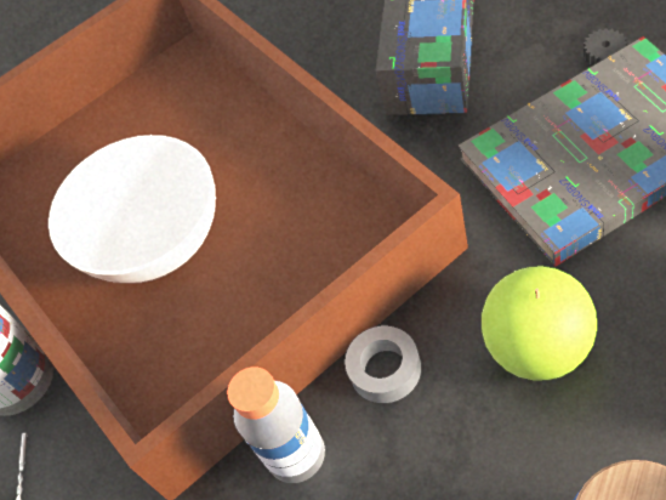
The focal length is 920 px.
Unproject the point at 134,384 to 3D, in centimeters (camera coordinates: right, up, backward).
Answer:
(-15.5, -10.5, -73.7)

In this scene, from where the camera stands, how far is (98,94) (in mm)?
920

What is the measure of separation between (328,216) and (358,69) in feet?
0.559

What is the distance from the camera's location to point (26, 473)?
2.356 ft

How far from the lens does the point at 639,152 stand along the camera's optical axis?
2.413 feet

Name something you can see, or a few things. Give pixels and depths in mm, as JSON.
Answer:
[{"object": "box", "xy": [426, 38], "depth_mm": 797}, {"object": "bottle", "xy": [275, 425], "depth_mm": 595}]

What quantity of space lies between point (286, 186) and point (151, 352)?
0.604 ft

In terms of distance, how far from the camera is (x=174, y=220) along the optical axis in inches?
32.01

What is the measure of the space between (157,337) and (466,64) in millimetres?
356

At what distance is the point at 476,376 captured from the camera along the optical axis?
682 mm

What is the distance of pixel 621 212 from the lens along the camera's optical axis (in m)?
0.711

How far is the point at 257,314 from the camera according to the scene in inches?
29.44

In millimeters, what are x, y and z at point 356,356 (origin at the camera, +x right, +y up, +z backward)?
(17, -80, -691)

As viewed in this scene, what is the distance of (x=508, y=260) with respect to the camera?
73.0 centimetres
